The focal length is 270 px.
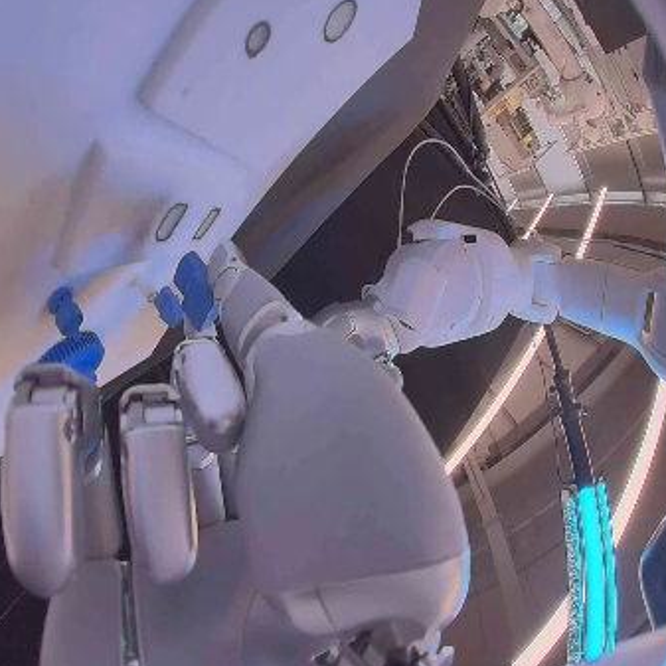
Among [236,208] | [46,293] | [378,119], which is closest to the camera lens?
[46,293]

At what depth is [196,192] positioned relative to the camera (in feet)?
0.412

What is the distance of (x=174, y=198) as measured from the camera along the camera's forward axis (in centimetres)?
11.2

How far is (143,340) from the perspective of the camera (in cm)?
23.1

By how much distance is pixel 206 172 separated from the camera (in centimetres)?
12.2

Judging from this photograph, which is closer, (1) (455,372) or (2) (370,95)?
(2) (370,95)

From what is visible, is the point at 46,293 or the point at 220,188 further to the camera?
the point at 220,188

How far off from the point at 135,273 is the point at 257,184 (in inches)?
4.20

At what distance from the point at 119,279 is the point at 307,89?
0.146 metres

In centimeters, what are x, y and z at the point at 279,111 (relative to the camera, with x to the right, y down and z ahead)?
(-2.5, -10.3, 13.3)

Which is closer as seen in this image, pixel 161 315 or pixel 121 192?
pixel 121 192

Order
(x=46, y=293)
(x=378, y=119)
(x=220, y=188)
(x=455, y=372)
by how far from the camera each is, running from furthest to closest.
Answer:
(x=455, y=372), (x=378, y=119), (x=220, y=188), (x=46, y=293)

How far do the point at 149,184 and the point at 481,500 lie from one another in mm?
2957

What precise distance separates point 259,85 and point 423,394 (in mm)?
1284

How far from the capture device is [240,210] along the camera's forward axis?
198 mm

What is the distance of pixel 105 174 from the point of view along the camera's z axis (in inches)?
2.62

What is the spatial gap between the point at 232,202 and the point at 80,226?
0.117 metres

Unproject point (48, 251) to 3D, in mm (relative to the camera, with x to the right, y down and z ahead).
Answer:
(-107, -29, 62)

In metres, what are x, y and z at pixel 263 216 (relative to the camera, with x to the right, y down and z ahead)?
(-0.069, -0.100, 0.266)

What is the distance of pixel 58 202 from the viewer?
2.16 inches

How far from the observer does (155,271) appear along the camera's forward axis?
156mm

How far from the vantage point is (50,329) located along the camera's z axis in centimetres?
8.6
